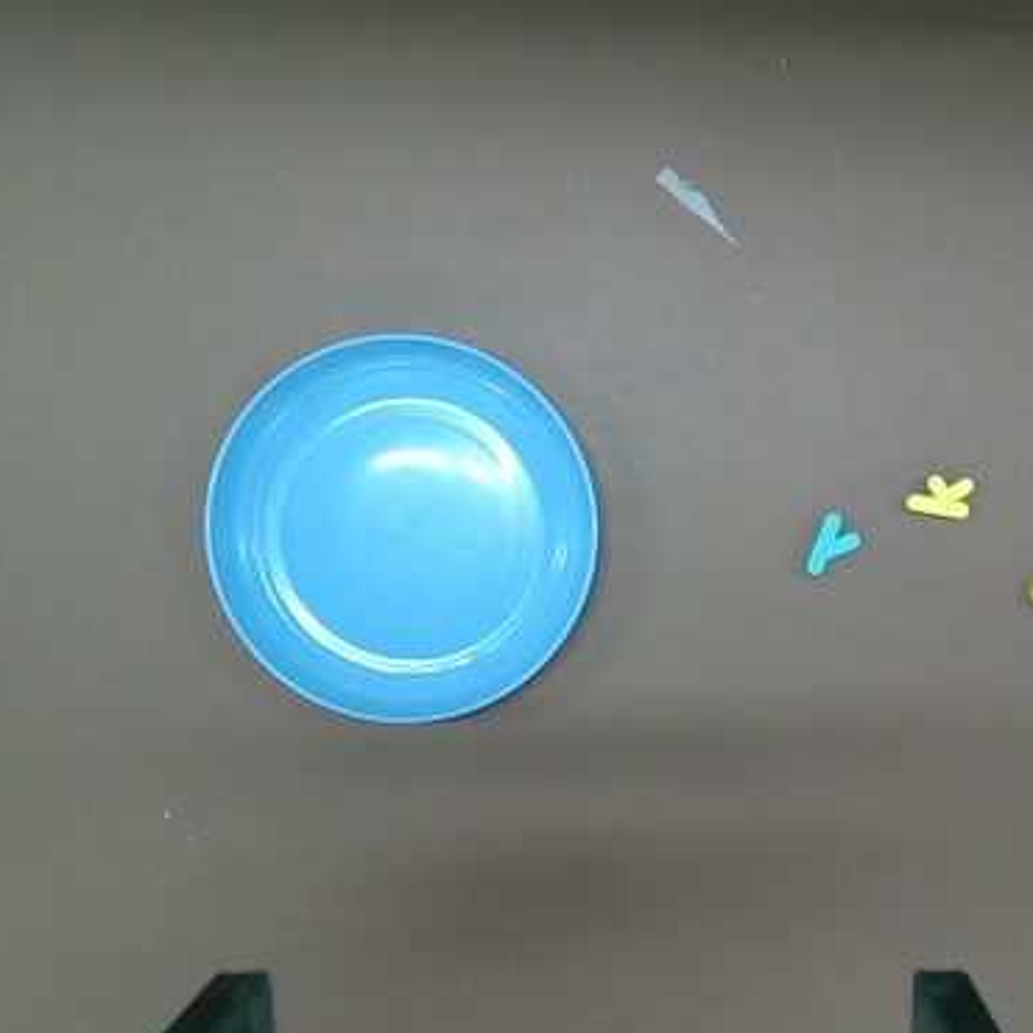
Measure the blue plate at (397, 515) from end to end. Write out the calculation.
Physical span ≈ 19.7 cm
Endpoints: (207, 529), (596, 529)
Apparent span = 596 - 207 = 389 px
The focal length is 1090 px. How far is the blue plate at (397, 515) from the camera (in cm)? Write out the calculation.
Distance = focal length · physical span / apparent span = 1090 · 19.7 / 389 = 55.2 cm
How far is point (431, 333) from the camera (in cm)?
57.0
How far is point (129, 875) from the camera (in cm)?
57.7
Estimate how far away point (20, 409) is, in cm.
56.0
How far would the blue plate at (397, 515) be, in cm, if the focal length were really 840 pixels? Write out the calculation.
Distance = focal length · physical span / apparent span = 840 · 19.7 / 389 = 42.5 cm
